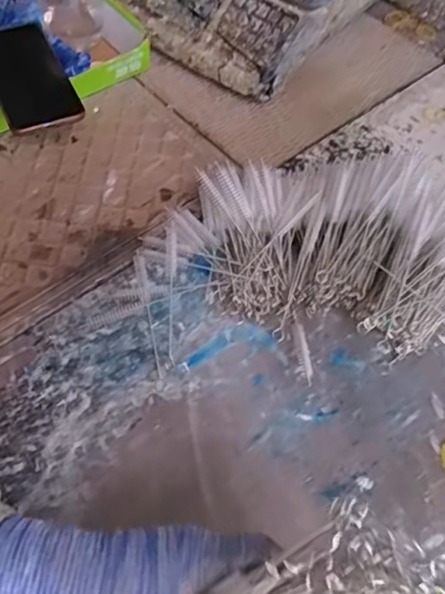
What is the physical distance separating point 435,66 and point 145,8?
0.369m

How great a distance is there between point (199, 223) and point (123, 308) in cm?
10.8

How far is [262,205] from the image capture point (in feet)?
1.651

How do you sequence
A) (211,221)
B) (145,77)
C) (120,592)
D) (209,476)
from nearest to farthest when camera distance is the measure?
(120,592), (209,476), (211,221), (145,77)

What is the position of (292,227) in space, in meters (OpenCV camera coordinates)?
(0.062, -0.063, 0.495)

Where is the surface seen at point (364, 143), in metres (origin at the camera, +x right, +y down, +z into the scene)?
(0.158, -0.172, 0.614)

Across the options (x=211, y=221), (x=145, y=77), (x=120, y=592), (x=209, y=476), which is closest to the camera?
(x=120, y=592)

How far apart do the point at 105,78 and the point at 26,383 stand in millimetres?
356

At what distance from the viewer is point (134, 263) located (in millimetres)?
504

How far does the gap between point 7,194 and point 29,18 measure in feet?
0.728

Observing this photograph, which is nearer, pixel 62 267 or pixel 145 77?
pixel 62 267

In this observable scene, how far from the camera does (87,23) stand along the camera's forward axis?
641mm

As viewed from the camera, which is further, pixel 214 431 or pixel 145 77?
pixel 145 77

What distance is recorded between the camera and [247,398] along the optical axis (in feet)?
1.478

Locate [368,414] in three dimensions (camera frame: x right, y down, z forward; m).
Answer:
(0.114, 0.091, 0.450)

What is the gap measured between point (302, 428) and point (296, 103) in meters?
0.376

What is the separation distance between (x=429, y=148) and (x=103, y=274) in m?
0.382

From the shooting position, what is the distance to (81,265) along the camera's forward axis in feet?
1.640

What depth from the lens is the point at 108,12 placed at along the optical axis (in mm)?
638

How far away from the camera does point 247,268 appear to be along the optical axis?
0.480 meters

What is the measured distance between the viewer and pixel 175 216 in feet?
1.672

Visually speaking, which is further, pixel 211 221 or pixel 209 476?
pixel 211 221

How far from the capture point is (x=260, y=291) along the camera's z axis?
48.1cm
